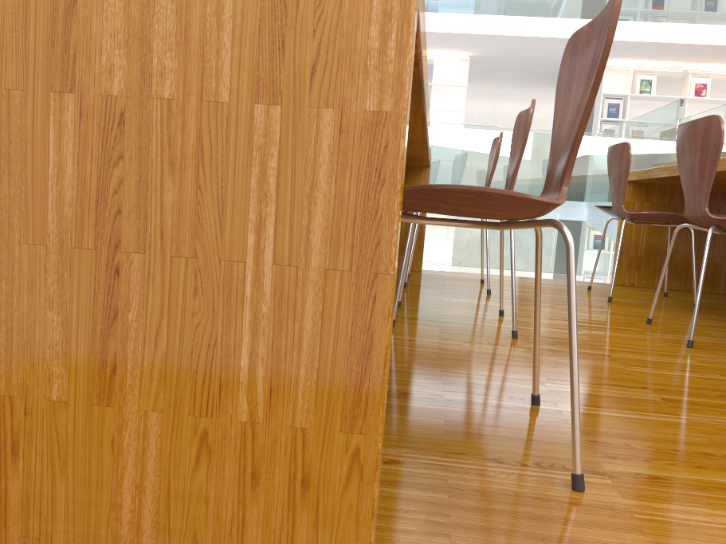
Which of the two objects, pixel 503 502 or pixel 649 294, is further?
pixel 649 294

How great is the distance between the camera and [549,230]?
12.7 feet

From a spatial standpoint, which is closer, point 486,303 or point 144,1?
point 144,1

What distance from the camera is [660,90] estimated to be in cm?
1109

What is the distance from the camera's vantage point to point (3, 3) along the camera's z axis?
645 mm

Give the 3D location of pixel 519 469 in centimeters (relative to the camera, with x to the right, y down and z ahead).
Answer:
(23, 29, 103)

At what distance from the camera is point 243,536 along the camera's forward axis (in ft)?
2.21

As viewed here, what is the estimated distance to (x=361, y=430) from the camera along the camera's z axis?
65 centimetres

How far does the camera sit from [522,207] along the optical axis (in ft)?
3.24

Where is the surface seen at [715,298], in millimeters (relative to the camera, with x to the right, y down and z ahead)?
(1754, 131, 3556)

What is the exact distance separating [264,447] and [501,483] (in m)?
0.44

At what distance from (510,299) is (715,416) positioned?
5.08 ft

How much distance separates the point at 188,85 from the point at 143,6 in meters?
0.08

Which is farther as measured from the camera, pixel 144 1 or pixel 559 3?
pixel 559 3

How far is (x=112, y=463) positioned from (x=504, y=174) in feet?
11.1

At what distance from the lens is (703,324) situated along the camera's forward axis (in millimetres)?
2626

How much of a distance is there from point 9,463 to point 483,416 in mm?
818

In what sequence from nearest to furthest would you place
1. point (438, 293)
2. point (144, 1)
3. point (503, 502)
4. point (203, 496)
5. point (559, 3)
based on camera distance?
1. point (144, 1)
2. point (203, 496)
3. point (503, 502)
4. point (438, 293)
5. point (559, 3)

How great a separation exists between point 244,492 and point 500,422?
0.69 metres

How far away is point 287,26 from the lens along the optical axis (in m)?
0.62

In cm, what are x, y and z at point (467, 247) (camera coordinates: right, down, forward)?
(57, -14, 389)

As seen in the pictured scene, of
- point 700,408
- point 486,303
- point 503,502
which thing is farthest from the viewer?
point 486,303

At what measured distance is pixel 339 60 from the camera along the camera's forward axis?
62 cm
